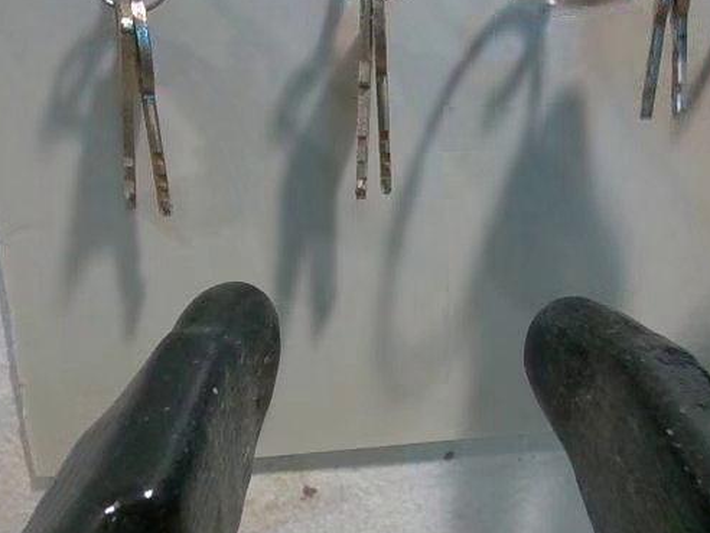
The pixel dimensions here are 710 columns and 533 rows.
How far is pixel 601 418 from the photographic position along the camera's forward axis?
3.15 inches

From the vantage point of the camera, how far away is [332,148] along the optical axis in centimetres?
17.6

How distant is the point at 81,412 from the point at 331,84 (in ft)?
0.430

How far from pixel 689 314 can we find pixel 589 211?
5.6 cm

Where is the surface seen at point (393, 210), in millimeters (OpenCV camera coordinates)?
(12, -17, 184)

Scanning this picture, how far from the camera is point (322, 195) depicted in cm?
18.0

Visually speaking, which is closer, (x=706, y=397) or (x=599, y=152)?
(x=706, y=397)

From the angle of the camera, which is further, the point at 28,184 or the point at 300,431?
the point at 300,431

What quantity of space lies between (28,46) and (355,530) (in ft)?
0.626

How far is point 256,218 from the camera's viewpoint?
0.180 metres

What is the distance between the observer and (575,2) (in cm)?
17.2

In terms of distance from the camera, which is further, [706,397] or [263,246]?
[263,246]

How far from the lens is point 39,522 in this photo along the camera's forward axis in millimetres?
59

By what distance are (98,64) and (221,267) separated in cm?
6.6

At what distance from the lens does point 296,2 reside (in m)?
0.163

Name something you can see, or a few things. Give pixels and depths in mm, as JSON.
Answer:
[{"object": "keys", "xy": [680, 41], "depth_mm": 179}]

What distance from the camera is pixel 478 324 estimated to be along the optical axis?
7.82 inches

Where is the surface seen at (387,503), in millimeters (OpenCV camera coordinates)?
(12, 88, 218)
